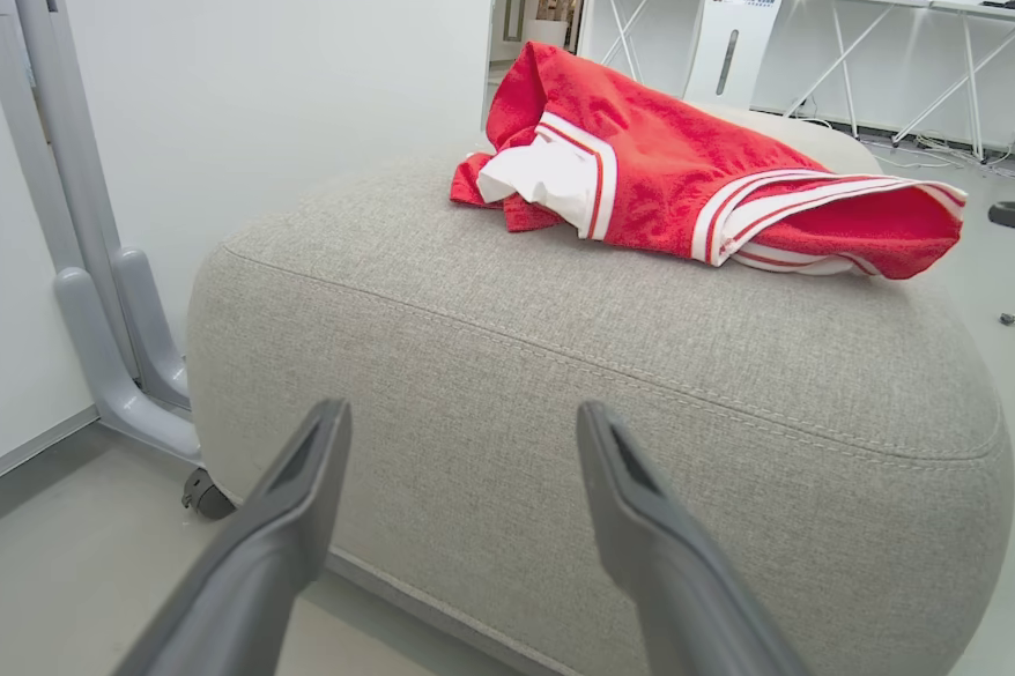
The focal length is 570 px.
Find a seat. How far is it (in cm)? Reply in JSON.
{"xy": [608, 372], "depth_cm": 29.5}
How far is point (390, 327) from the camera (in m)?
0.341
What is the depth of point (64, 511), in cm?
59.2
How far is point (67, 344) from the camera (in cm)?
58.3
